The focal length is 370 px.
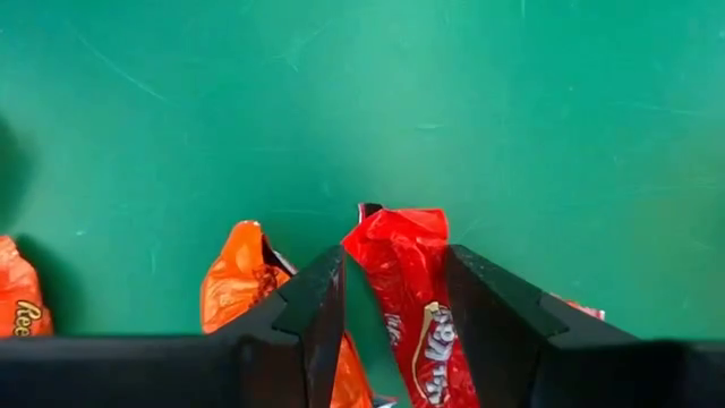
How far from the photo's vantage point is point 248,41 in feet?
0.409

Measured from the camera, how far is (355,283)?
12.5 centimetres

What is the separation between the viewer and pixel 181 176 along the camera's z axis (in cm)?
12.1

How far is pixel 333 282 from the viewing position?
0.082 meters

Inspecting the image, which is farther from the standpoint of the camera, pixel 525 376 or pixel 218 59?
pixel 218 59

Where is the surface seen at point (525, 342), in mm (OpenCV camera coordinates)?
(29, 25, 65)

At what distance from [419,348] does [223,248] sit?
0.217 ft

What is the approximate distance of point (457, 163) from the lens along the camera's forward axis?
0.424 feet

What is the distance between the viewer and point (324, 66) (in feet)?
0.415

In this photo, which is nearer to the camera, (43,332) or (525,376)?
(525,376)

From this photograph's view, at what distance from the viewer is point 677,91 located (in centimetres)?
13.7

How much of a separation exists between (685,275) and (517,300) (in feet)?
0.361

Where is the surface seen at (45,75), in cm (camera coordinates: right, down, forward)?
(-10.3, -4.1, 11.9)

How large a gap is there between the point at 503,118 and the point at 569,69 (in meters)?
0.031

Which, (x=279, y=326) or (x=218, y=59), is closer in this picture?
(x=279, y=326)

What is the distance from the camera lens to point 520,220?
0.428 feet

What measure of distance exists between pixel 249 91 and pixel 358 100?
37 millimetres

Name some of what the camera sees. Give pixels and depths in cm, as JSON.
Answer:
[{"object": "orange packet", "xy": [233, 289], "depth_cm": 10.6}, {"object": "red packet", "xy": [397, 244], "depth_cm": 11.2}]
